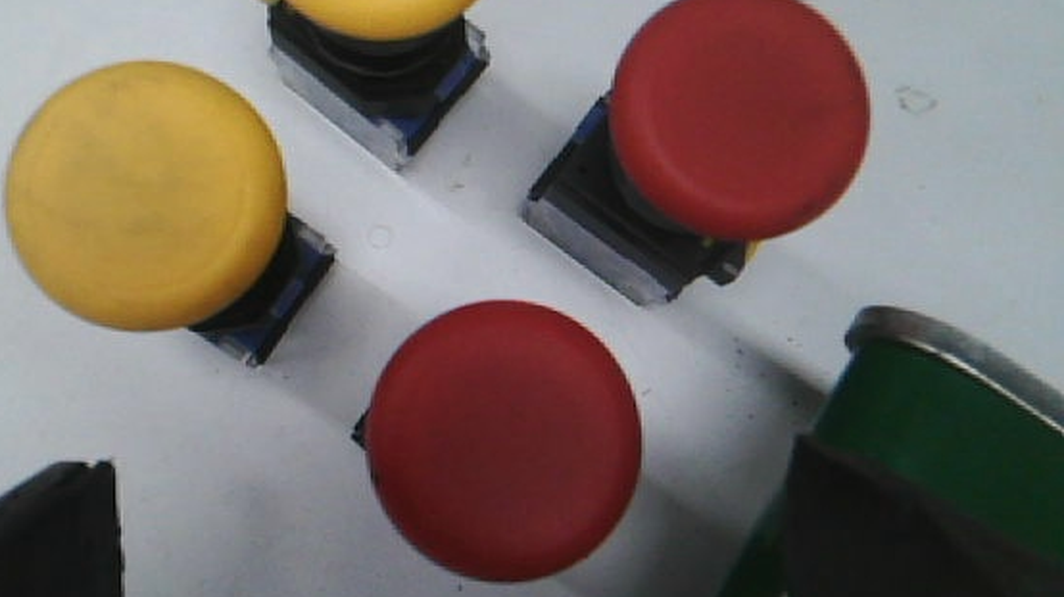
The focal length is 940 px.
1. Estimate the camera's range to the red button at 502,430.
12.8 cm
2. Edge to edge, how wide is the red button at 502,430?
3.8 cm
